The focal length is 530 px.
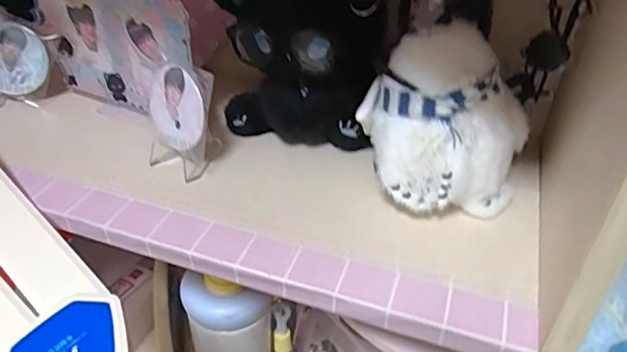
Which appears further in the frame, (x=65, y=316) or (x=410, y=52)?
(x=410, y=52)

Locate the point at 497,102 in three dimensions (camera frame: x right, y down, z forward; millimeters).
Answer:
(111, -45, 320)

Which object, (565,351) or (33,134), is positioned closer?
(565,351)

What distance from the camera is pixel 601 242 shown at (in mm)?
214

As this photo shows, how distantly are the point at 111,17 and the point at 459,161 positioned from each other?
26.7 cm

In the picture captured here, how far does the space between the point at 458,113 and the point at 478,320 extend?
115 mm

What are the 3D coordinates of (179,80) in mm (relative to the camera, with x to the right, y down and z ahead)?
(-87, -62, 345)

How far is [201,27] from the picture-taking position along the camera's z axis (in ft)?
1.542

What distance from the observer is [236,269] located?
0.306 meters

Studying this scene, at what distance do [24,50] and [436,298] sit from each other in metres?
0.359

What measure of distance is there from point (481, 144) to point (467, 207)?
48 millimetres

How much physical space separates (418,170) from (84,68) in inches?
11.51

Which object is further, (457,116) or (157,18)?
(157,18)

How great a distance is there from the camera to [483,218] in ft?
1.120

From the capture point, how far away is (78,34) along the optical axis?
0.409 m

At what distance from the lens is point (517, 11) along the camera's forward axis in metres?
0.342

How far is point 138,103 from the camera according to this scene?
42.7cm

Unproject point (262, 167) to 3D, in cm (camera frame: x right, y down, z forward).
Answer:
(-3.7, -0.6, 38.6)

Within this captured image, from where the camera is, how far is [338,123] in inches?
15.10

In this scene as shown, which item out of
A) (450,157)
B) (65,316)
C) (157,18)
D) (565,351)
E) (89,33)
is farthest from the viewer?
(89,33)

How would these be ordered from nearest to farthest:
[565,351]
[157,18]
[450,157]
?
1. [565,351]
2. [450,157]
3. [157,18]

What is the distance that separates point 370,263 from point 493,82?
12.8 centimetres

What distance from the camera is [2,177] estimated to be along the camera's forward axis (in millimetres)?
339
